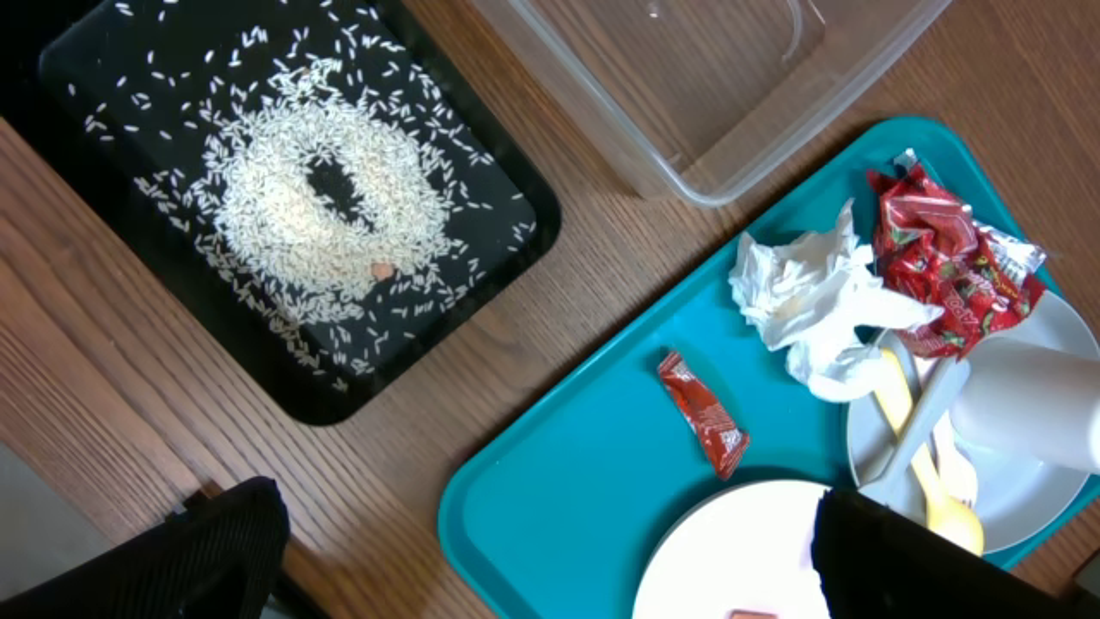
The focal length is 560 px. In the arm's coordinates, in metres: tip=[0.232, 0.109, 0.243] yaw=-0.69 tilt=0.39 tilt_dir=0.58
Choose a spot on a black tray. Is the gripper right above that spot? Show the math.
Black tray: pixel (43, 110)
Where the gripper would land: (499, 330)
Gap right in the image ≈ -0.248 m
Gap up in the image ≈ 0.121 m
Image right, in the arm's axes = (cos(yaw), sin(yaw)) = (cos(-0.69), sin(-0.69)) = (0.771, -0.637)
Image up, in the arm's axes = (-sin(yaw), cos(yaw)) = (0.637, 0.771)
Move = gap right * image right + gap up * image up = -0.248 * (0.771, -0.637) + 0.121 * (0.637, 0.771) = (-0.114, 0.251) m
Target = tip + move = (0.232, 0.109) + (-0.114, 0.251) = (0.118, 0.360) m
Distance to move = sqrt((-0.114)^2 + 0.251^2) = 0.276 m
Lined up (within 0.02 m)? 0.276 >= 0.02, so no
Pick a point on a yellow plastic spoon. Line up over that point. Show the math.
Yellow plastic spoon: pixel (953, 518)
Where the gripper would land: (499, 330)
Gap right in the image ≈ 0.293 m
Gap up in the image ≈ -0.120 m
Image right, in the arm's axes = (cos(yaw), sin(yaw)) = (cos(-0.69), sin(-0.69)) = (0.771, -0.637)
Image up, in the arm's axes = (-sin(yaw), cos(yaw)) = (0.637, 0.771)
Move = gap right * image right + gap up * image up = 0.293 * (0.771, -0.637) + (-0.120) * (0.637, 0.771) = (0.149, -0.279) m
Target = tip + move = (0.232, 0.109) + (0.149, -0.279) = (0.381, -0.170) m
Distance to move = sqrt(0.149^2 + (-0.279)^2) = 0.316 m
Lined up to begin with (within 0.02 m)? 0.316 >= 0.02, so no
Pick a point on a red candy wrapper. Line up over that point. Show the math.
Red candy wrapper: pixel (724, 439)
Where the gripper would land: (499, 330)
Gap right in the image ≈ 0.140 m
Gap up in the image ≈ -0.066 m
Image right, in the arm's axes = (cos(yaw), sin(yaw)) = (cos(-0.69), sin(-0.69)) = (0.771, -0.637)
Image up, in the arm's axes = (-sin(yaw), cos(yaw)) = (0.637, 0.771)
Move = gap right * image right + gap up * image up = 0.140 * (0.771, -0.637) + (-0.066) * (0.637, 0.771) = (0.066, -0.140) m
Target = tip + move = (0.232, 0.109) + (0.066, -0.140) = (0.298, -0.031) m
Distance to move = sqrt(0.066^2 + (-0.140)^2) = 0.155 m
Lined up to begin with (within 0.02 m)? 0.155 >= 0.02, so no
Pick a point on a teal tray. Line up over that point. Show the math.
Teal tray: pixel (568, 499)
Where the gripper would land: (499, 330)
Gap right in the image ≈ 0.044 m
Gap up in the image ≈ -0.109 m
Image right, in the arm's axes = (cos(yaw), sin(yaw)) = (cos(-0.69), sin(-0.69)) = (0.771, -0.637)
Image up, in the arm's axes = (-sin(yaw), cos(yaw)) = (0.637, 0.771)
Move = gap right * image right + gap up * image up = 0.044 * (0.771, -0.637) + (-0.109) * (0.637, 0.771) = (-0.036, -0.112) m
Target = tip + move = (0.232, 0.109) + (-0.036, -0.112) = (0.196, -0.003) m
Distance to move = sqrt((-0.036)^2 + (-0.112)^2) = 0.118 m
Lined up to begin with (within 0.02 m)? 0.118 >= 0.02, so no
